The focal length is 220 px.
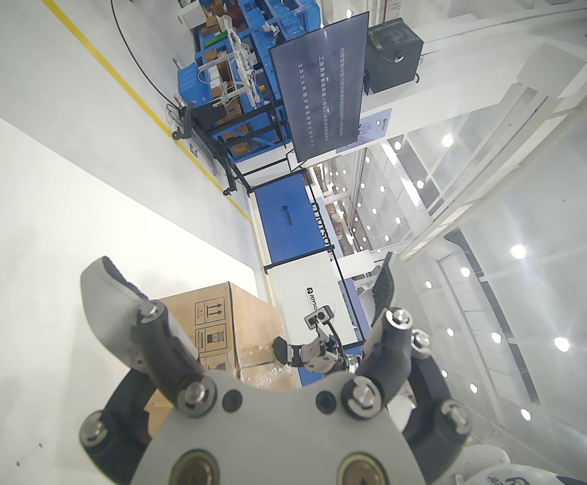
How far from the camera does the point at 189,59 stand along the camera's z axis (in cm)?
315.1

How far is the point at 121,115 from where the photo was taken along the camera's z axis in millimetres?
1346

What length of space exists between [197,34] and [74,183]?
5268mm

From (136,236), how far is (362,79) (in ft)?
8.398

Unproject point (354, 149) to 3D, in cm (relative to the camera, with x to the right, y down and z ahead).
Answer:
(126.4, -166.2, 373.3)

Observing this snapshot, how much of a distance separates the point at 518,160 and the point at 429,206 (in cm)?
166.4

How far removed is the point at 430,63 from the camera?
3066 mm

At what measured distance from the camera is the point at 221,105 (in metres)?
2.146

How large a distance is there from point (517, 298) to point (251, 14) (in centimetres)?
705.4

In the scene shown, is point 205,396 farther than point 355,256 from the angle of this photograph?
No

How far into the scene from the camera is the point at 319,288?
3.168 m

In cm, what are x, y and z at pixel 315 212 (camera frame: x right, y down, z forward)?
(57.4, -55.5, 360.8)

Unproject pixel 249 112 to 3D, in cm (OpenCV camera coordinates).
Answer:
(-33.5, -144.4, 233.3)

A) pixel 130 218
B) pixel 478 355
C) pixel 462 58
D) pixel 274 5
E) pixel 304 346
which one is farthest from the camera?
pixel 478 355

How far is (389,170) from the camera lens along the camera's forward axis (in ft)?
16.648

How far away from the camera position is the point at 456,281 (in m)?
4.898

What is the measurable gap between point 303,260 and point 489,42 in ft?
14.467

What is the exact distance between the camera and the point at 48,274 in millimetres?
226

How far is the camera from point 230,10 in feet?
12.524

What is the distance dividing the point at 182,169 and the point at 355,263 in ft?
13.543

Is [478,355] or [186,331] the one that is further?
[478,355]

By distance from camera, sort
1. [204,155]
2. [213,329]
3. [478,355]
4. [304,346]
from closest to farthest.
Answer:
[213,329] < [304,346] < [204,155] < [478,355]

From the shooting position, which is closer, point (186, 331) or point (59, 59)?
point (186, 331)
